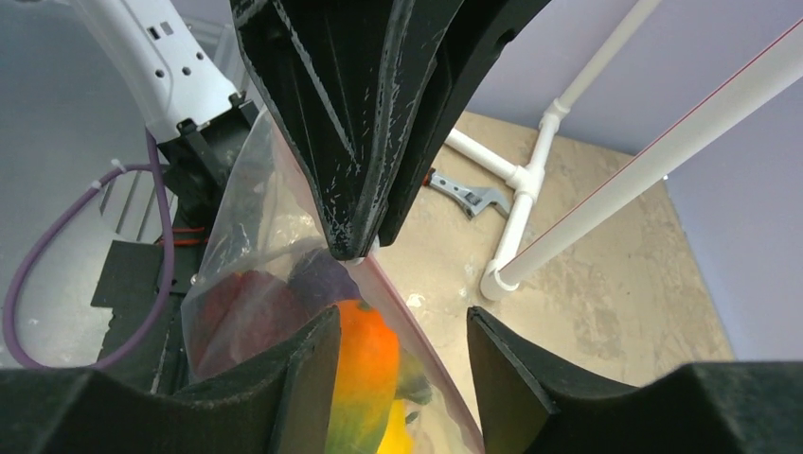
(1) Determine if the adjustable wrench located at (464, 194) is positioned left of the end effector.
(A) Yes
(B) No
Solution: B
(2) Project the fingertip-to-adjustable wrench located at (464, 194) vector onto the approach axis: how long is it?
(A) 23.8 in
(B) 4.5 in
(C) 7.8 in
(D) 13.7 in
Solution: D
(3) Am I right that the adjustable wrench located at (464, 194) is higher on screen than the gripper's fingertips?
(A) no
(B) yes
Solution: B
